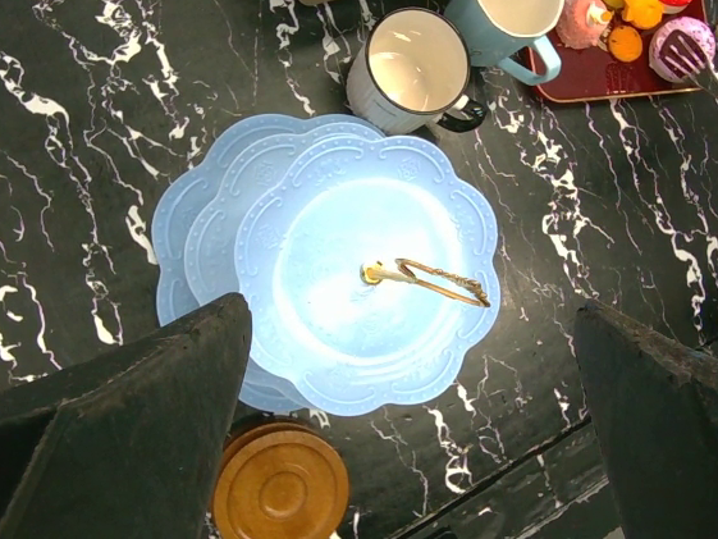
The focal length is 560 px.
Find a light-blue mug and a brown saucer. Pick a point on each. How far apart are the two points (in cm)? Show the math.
Light-blue mug: at (506, 7), depth ≈ 45.7 cm
Brown saucer: at (283, 480), depth ≈ 46.0 cm
Offset in the image plane ≈ 43.5 cm
Depth offset = 46.0 - 45.7 = 0.3 cm
Straight-line distance = √(offset in the image plane² + depth offset²) = √(43.5² + 0.3²) = 43.5 cm
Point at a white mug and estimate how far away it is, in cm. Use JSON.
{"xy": [407, 77], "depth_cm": 44.2}
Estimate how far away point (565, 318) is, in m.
0.587
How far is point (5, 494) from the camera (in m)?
0.061
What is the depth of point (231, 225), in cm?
33.4
